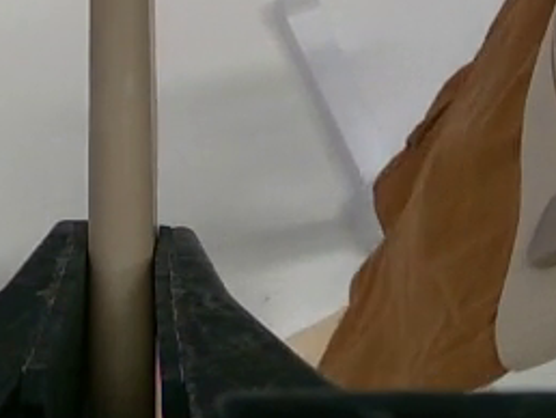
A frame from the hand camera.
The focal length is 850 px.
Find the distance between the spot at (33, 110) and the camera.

56.6 cm.

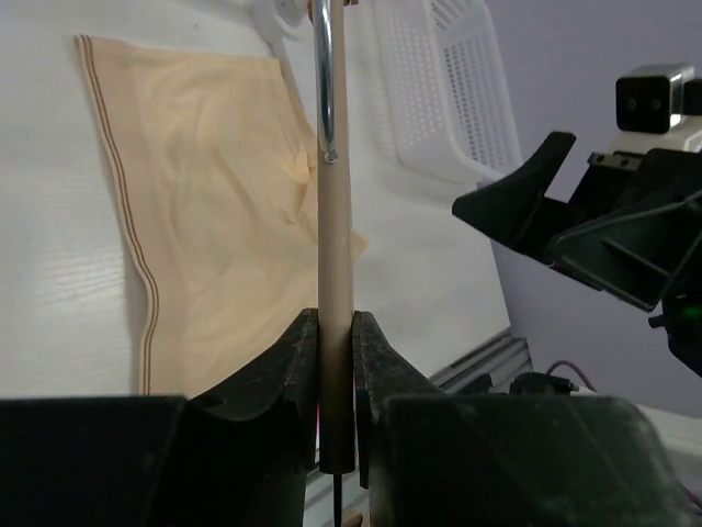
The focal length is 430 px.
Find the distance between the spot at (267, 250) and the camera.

40.5 cm.

